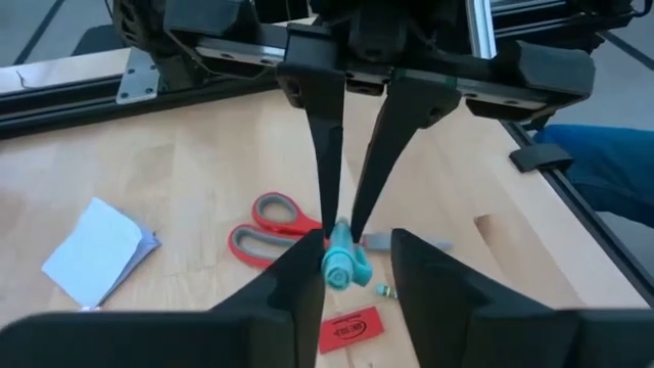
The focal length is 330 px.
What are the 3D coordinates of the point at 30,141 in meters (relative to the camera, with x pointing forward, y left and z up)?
(0.404, 0.369, 0.056)

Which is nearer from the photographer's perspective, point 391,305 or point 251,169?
point 391,305

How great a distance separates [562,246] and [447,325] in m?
0.276

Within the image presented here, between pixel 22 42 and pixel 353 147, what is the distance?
3081mm

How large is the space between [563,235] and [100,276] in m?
0.400

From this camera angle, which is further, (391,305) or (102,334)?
(391,305)

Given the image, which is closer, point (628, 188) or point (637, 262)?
point (637, 262)

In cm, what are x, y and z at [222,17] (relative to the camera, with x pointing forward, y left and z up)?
(13.5, 4.4, 6.9)

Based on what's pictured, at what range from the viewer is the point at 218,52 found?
6.00 inches

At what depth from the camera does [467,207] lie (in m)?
0.310

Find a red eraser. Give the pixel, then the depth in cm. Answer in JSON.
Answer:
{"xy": [353, 327], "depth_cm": 24.6}

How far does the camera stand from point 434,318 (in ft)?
0.239

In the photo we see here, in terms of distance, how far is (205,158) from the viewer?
368 mm

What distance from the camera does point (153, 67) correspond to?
441mm

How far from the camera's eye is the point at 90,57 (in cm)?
50.6

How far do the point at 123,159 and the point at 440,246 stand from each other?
353 mm

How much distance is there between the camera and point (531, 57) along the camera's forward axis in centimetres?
13.1

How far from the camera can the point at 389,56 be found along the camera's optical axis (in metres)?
0.142

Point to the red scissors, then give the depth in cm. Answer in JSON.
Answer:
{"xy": [278, 227], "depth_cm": 29.7}
